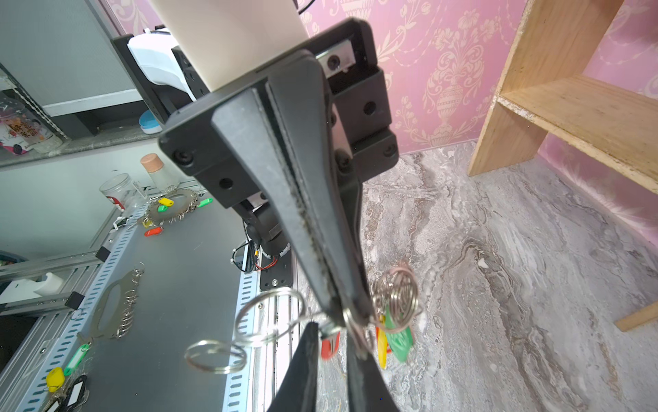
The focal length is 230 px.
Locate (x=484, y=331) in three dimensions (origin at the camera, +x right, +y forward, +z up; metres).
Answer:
(0.266, 0.399, -0.212)

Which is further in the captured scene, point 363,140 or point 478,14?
point 478,14

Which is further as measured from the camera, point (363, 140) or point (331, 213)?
point (363, 140)

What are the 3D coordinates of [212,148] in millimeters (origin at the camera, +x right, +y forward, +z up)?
(-50, 98, 21)

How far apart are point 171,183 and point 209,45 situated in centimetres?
83.2

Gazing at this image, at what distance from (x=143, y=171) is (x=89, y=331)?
1.543ft

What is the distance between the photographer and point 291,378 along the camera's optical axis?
66mm

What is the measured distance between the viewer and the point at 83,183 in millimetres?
792

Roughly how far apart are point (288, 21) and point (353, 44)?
2.9 centimetres

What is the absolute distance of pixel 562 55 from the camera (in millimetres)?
467

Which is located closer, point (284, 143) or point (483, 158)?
point (284, 143)

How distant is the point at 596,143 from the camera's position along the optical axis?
0.359 metres

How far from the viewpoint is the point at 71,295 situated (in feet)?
1.717

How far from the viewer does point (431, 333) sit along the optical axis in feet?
1.334

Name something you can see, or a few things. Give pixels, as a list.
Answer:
- keys (398, 339)

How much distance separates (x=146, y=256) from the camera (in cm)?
59.6

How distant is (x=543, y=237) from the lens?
1.641 ft

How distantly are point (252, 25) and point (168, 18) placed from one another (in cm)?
2.9
